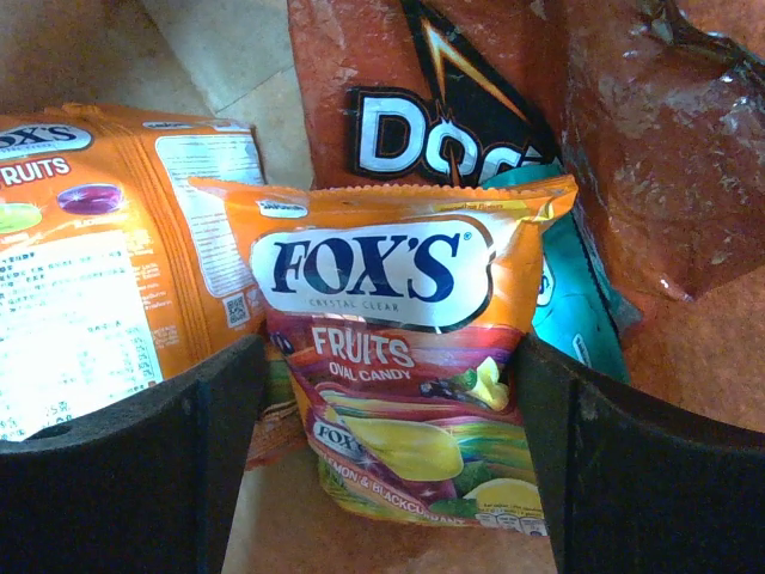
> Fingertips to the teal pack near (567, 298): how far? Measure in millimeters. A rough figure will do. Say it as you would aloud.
Seventy-seven millimetres
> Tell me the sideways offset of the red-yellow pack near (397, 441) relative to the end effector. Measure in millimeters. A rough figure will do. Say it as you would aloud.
Right by three millimetres
